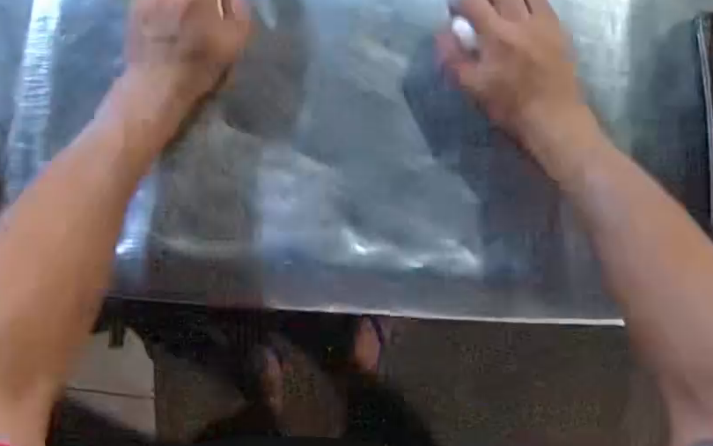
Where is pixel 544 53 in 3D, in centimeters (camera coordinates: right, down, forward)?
(14.7, -13.2, 39.0)

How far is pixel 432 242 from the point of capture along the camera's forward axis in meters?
0.448

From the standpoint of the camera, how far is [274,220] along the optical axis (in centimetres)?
45.0

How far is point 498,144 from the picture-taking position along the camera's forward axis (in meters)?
0.455

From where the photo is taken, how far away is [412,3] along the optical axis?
1.460 feet

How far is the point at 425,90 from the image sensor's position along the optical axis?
45.5cm

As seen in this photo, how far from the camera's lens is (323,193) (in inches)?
17.72

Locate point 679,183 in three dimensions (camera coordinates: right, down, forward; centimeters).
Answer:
(31.7, -4.0, 46.3)

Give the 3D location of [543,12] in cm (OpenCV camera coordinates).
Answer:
(15.1, -17.1, 39.6)

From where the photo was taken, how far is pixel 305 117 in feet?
1.488

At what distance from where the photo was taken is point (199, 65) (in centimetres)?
39.3

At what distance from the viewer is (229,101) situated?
44.9cm
